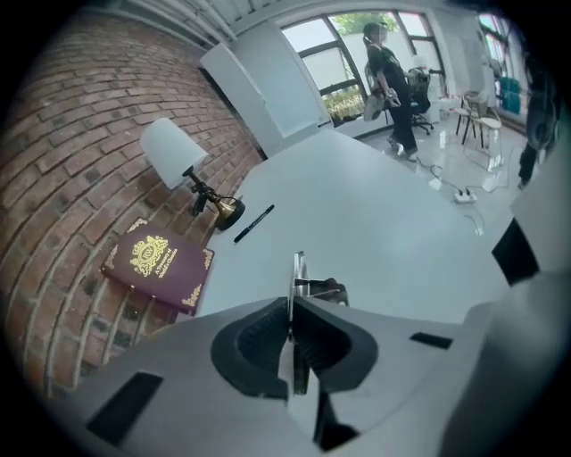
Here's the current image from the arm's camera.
What is the distance between the camera and pixel (291, 148) (cm)? Return JSON.
Answer:
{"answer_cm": 78.2}
What is the distance between the camera and pixel (268, 221) (cm)? Return JSON.
Answer:
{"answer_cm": 33.0}
What is the distance between the camera and pixel (303, 111) (cm)? Return JSON.
Answer:
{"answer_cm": 155.0}
What is the distance between the camera and pixel (206, 189) (cm)? Return JSON.
Answer:
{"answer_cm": 38.7}
What is the distance between the camera and pixel (307, 113) (cm)? Return JSON.
Answer:
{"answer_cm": 157.5}
What is the distance between the camera and pixel (371, 307) (cm)? Return JSON.
Answer:
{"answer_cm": 11.7}
What depth would a depth sensor at the camera report for pixel (292, 229) (cm)? Return JSON.
Answer:
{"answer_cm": 26.5}
